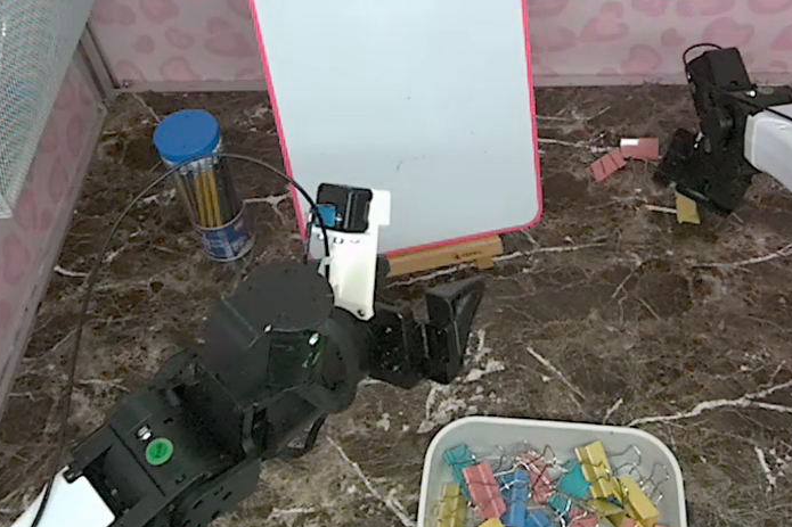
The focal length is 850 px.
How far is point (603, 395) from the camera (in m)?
0.931
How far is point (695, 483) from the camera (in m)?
0.870
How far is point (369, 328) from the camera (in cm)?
59.6
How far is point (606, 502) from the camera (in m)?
0.834
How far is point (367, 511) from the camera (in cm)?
85.7
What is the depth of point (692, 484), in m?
0.869
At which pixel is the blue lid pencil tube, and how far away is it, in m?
(190, 141), 0.907 m
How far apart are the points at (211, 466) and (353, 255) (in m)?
0.167
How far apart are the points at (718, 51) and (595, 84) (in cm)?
32.0
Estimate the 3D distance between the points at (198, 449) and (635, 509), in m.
0.464
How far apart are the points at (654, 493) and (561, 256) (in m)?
0.317
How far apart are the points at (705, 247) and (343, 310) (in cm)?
59.9
